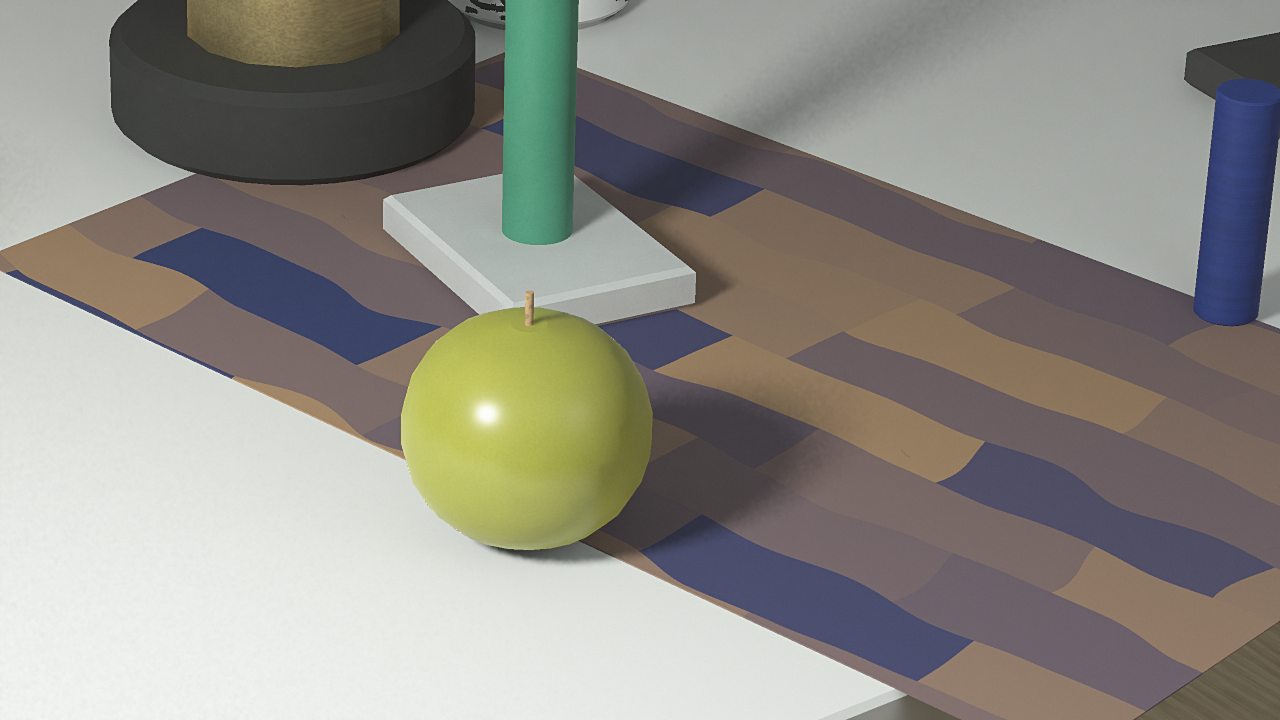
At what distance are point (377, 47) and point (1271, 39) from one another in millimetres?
345

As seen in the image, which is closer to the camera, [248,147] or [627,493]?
[627,493]

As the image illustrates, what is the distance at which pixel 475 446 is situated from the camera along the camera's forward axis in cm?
109.1

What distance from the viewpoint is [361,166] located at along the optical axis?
1351 mm

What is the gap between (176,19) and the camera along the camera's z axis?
4.570ft

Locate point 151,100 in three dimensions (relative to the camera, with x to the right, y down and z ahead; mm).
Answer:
(-171, -91, 1353)

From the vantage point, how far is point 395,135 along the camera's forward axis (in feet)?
4.441

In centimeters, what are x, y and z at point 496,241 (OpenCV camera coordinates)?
(-4.8, -3.9, 128.1)

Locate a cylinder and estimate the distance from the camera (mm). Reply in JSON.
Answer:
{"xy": [1237, 202], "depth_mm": 1255}

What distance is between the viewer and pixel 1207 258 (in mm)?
1270

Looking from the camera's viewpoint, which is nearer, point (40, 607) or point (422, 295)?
point (40, 607)

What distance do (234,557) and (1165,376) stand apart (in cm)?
31.5

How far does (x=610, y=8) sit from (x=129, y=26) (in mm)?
203

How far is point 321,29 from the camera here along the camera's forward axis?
4.441 ft

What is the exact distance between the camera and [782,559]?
1.129 metres

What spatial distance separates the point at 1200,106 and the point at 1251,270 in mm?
187

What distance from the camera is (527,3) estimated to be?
4.074 ft

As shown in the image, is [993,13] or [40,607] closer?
[40,607]
